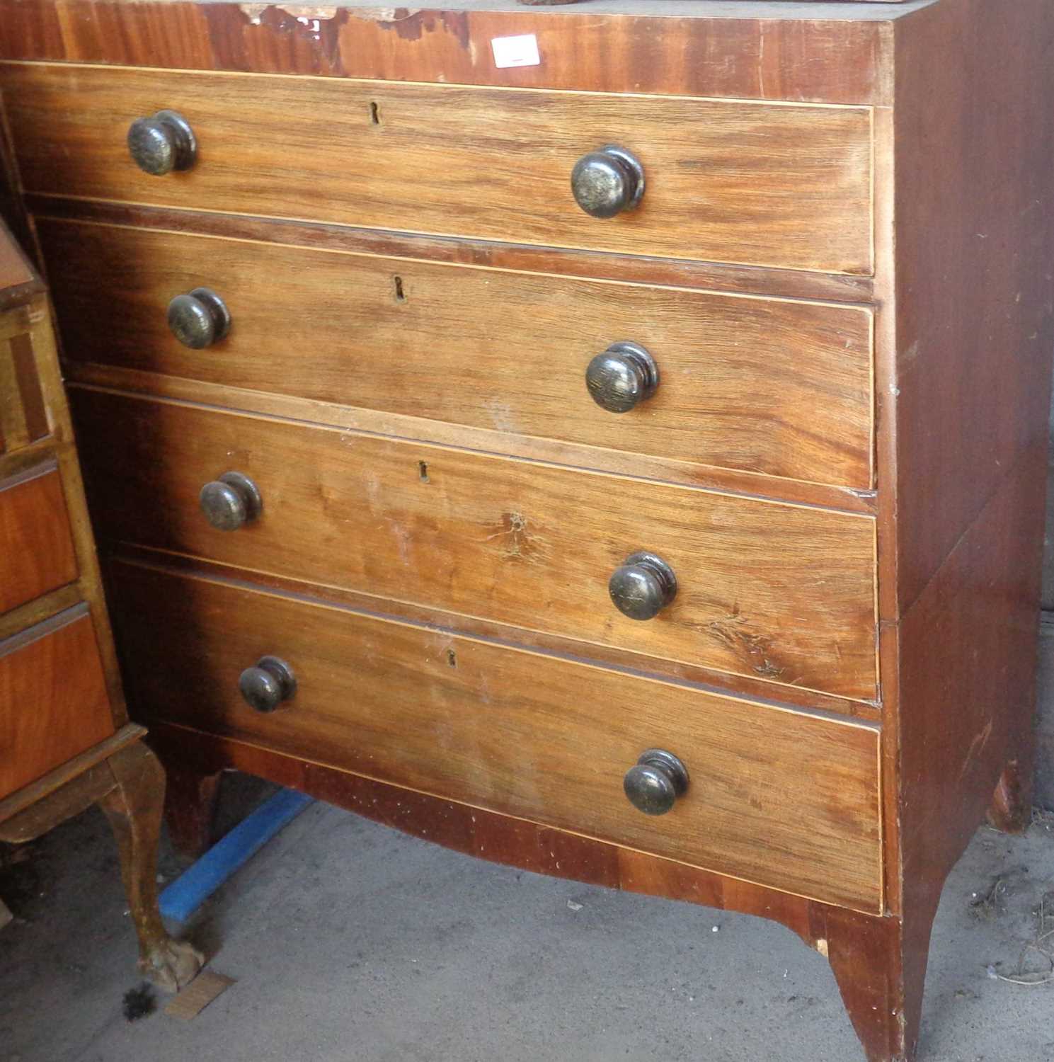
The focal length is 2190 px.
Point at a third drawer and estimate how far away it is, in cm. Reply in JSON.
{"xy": [499, 534], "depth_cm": 220.9}
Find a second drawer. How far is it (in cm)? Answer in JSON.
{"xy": [484, 347], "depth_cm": 212.2}
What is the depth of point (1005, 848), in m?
2.61
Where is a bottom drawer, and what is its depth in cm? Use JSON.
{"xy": [516, 733], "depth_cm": 230.7}
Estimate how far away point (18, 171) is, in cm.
233.3
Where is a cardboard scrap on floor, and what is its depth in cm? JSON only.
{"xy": [197, 994], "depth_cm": 250.6}
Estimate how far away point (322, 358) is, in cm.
222.9
